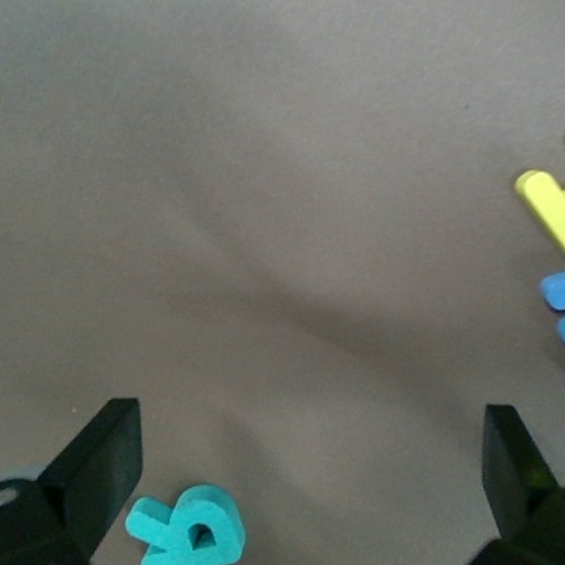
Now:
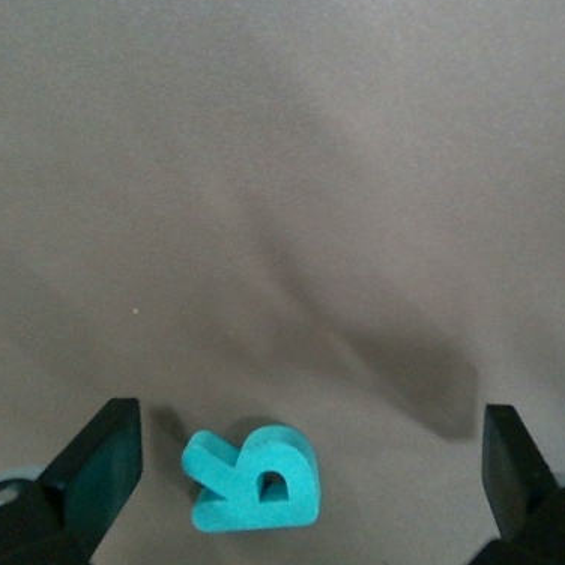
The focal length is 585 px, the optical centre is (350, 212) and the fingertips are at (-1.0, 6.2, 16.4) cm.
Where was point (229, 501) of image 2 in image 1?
[168, 552]
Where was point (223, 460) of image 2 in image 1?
[159, 520]
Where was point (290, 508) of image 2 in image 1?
[219, 552]
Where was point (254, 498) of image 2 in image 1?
[189, 547]
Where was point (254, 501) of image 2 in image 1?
[189, 549]
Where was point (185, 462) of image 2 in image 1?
[128, 525]
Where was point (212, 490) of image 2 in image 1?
[153, 545]
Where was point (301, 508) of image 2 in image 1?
[227, 551]
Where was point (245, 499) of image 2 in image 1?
[182, 549]
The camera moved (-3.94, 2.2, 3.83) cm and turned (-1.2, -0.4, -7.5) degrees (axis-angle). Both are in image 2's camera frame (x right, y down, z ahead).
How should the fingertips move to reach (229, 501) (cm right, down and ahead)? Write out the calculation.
Match in image 1: (168, 552)
Lens distortion: small
Corrected for the turn = (168, 552) rotated by (1.2, 0.4, 7.5) degrees = (133, 509)
Disparity in x = 133 − 229 = -96 px
Pixels from centre = 133 − 350 = -217 px
Depth = (focal length × move right − pixels from centre × move ahead) / disparity = (585 × (-3.94) − (-217) × 3.83) / (-96) = (-2304.9 − (-831.11)) / (-96) = -1473.79 / (-96) = 15.4 cm
Right of the camera = (x − centre x) × depth / focal length = (229 − 350) × 15.4 / 585 = -3.2 cm
Down from the camera = (y − centre y) × depth / focal length = (501 − 212) × 15.4 / 585 = 7.6 cm
Offset = (right, down, depth) − fingertips = (-3.2, 7.6, 15.4) − (-1.0, 6.2, 16.4) = (-2.2, 1.4, -1.0) cm
Is that point where the fingertips would close? maybe
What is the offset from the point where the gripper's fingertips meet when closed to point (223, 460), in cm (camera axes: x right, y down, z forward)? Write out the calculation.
Match in image 1: (159, 520)
Lens distortion: small
Corrected for the turn = (159, 520) rotated by (1.2, 0.4, 7.5) degrees = (128, 477)
Disparity in x = 128 − 223 = -95 px
Pixels from centre = 128 − 350 = -222 px
Depth = (focal length × move right − pixels from centre × move ahead) / disparity = (585 × (-3.94) − (-222) × 3.83) / (-95) = (-2304.9 − (-850.26)) / (-95) = -1454.64 / (-95) = 15.3 cm
Right of the camera = (x − centre x) × depth / focal length = (223 − 350) × 15.3 / 585 = -3.3 cm
Down from the camera = (y − centre y) × depth / focal length = (460 − 212) × 15.3 / 585 = 6.5 cm
Offset = (right, down, depth) − fingertips = (-3.3, 6.5, 15.3) − (-1.0, 6.2, 16.4) = (-2.3, 0.3, -1.1) cm
Is that point where the fingertips would close? maybe
